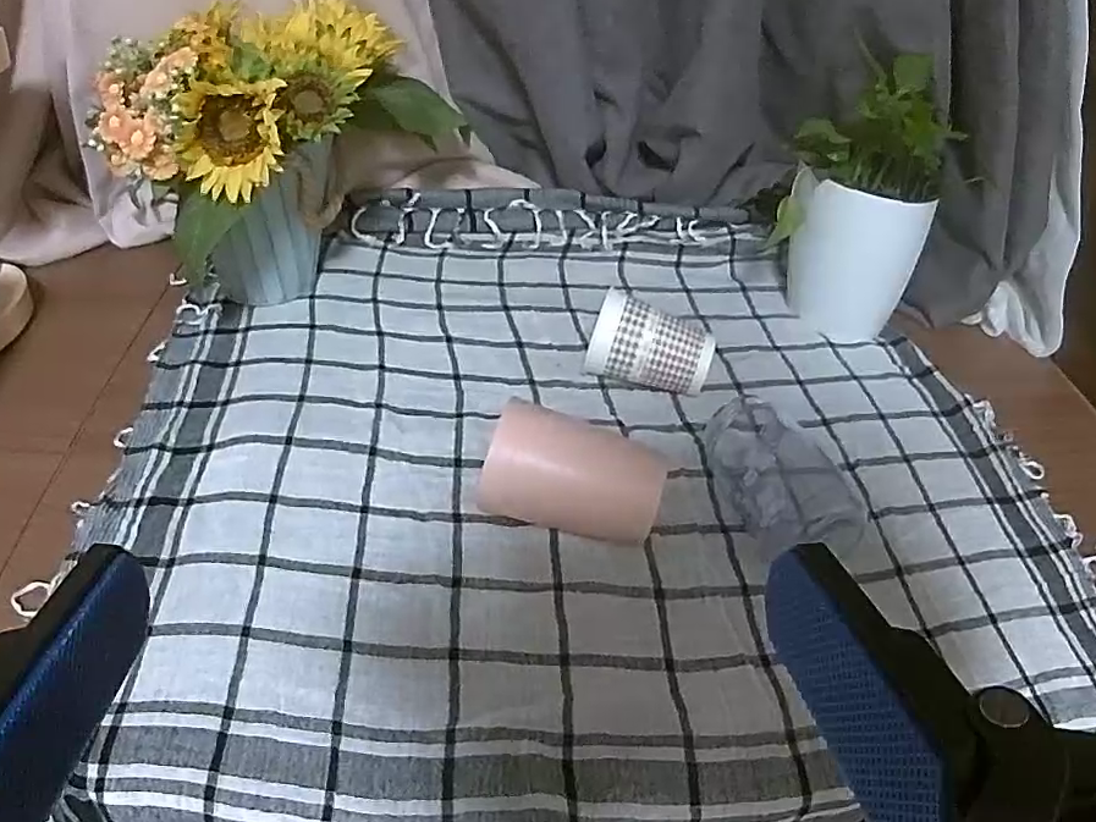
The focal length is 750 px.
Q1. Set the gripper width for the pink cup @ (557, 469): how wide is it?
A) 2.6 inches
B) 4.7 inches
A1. A) 2.6 inches

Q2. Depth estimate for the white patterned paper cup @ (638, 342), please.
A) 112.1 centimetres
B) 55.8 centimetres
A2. B) 55.8 centimetres

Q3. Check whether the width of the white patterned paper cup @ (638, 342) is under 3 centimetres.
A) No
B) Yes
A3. A) No

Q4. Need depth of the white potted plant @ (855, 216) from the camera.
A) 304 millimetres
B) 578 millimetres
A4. B) 578 millimetres

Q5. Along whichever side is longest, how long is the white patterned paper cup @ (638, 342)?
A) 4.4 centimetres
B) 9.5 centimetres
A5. B) 9.5 centimetres

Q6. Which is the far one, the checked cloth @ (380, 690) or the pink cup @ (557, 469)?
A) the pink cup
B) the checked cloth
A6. A) the pink cup

